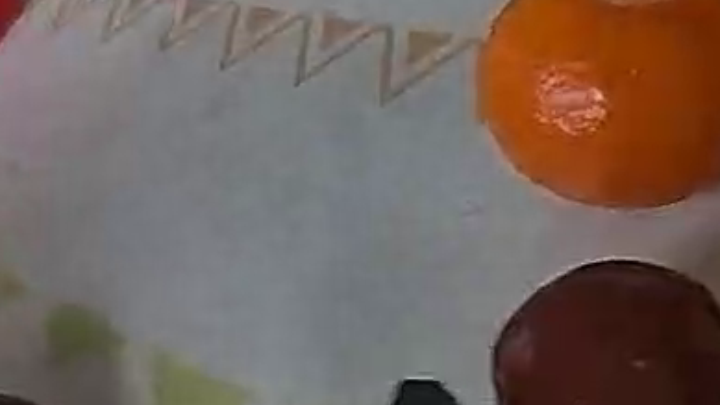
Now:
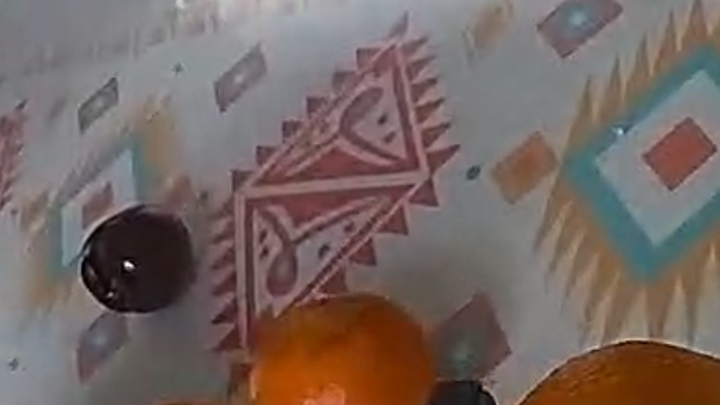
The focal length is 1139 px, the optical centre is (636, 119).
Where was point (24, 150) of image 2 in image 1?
out of view
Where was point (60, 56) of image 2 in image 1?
out of view
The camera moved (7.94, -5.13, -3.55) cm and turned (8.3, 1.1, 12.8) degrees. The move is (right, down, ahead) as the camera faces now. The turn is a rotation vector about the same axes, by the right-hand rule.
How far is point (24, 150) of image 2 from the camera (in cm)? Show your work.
In image 1: out of view, so can't triangulate
Estimated depth ≈ 35.4 cm
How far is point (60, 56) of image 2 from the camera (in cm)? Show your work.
In image 1: out of view, so can't triangulate
Estimated depth ≈ 39.3 cm
